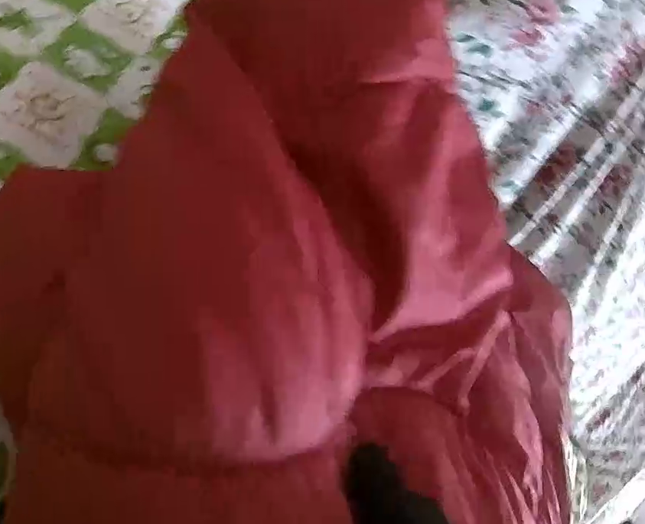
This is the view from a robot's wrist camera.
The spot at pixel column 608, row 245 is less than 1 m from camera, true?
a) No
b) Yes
b
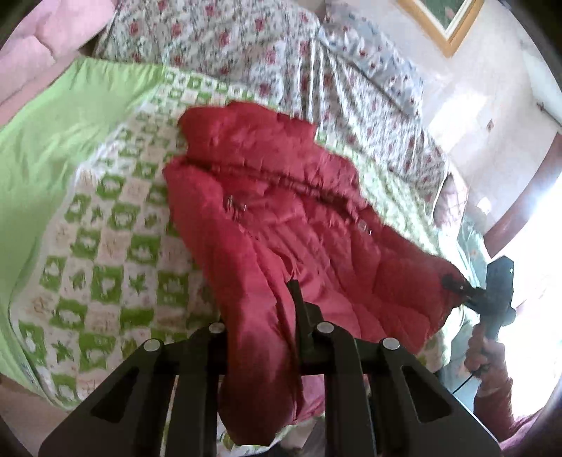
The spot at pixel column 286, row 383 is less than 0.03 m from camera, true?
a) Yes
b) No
b
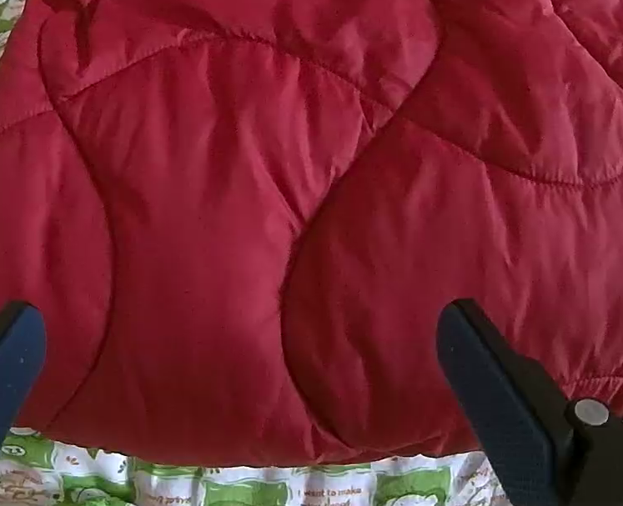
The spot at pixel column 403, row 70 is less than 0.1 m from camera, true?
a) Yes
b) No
b
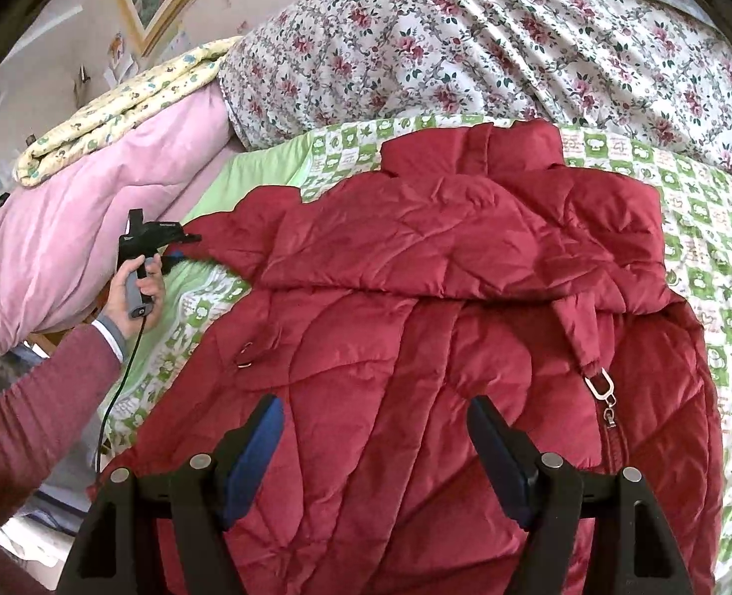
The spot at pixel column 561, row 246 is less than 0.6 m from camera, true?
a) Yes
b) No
a
